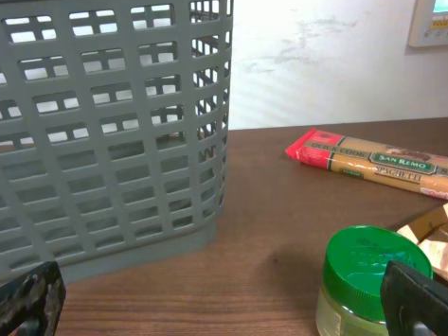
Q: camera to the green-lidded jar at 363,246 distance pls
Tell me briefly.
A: Looks like 0.22 m.
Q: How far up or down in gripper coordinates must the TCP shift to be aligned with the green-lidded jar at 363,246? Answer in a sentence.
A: It's 0.07 m down.
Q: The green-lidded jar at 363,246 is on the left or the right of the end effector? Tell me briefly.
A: Looks like right.
